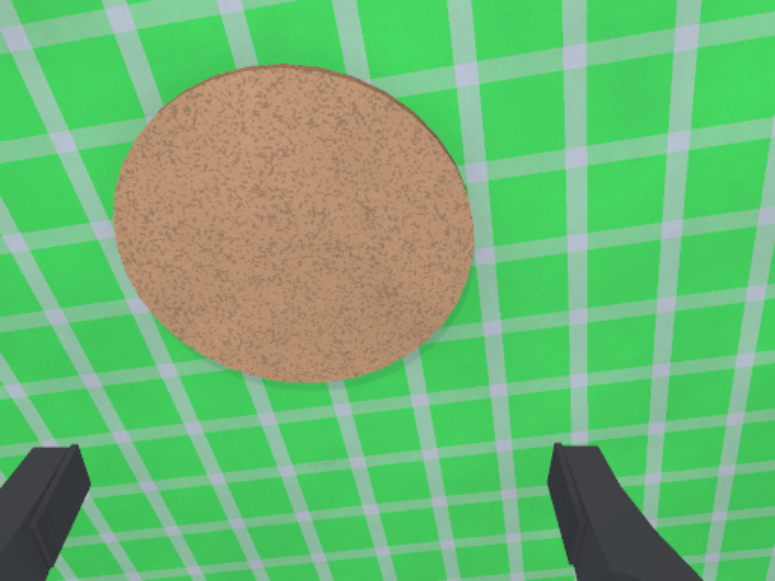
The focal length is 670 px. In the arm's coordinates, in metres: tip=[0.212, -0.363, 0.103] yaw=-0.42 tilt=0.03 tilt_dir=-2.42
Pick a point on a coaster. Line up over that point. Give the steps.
Coaster: pixel (294, 223)
Where the gripper would land: (346, 215)
Offset right in the image ≈ -0.014 m
Offset up in the image ≈ -0.002 m
Image right, in the arm's axes = (cos(yaw), sin(yaw)) = (cos(-0.42), sin(-0.42)) = (0.913, -0.408)
Image up, in the arm's axes = (-sin(yaw), cos(yaw)) = (0.408, 0.913)
Move = offset right × image right + offset up × image up = -0.014 × (0.913, -0.408) + (-0.002) × (0.408, 0.913) = (-0.014, 0.004) m
New position = tip + move = (0.212, -0.363) + (-0.014, 0.004) = (0.198, -0.359) m
Length of the move = √((-0.014)² + 0.004²) = 0.015 m
Already lined up (within 0.02 m)? 0.015 < 0.02, so yes
